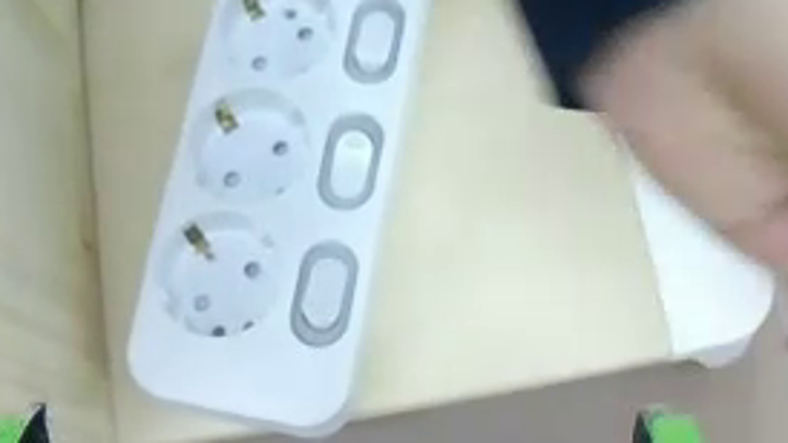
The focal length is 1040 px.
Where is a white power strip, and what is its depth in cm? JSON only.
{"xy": [254, 300], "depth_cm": 31.0}
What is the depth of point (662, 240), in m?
0.337
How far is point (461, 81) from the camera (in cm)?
36.6
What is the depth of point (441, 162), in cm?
35.7
